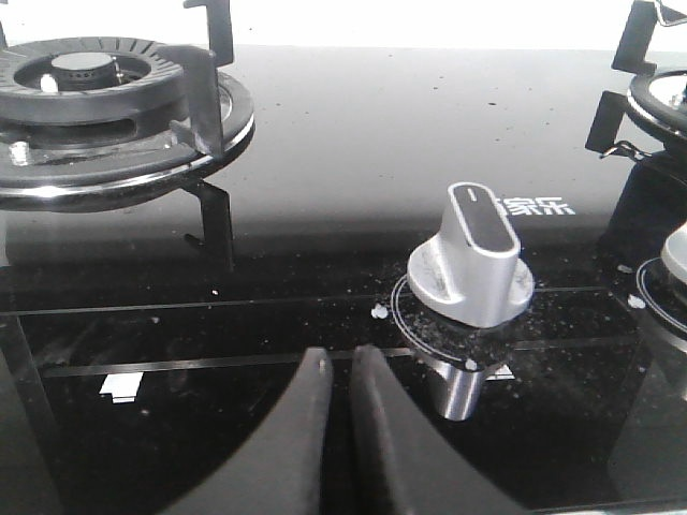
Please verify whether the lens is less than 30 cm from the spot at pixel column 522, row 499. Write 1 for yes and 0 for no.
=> 1
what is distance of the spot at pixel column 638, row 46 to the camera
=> ~38.9 cm
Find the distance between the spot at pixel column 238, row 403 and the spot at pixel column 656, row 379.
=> ~12.9 cm
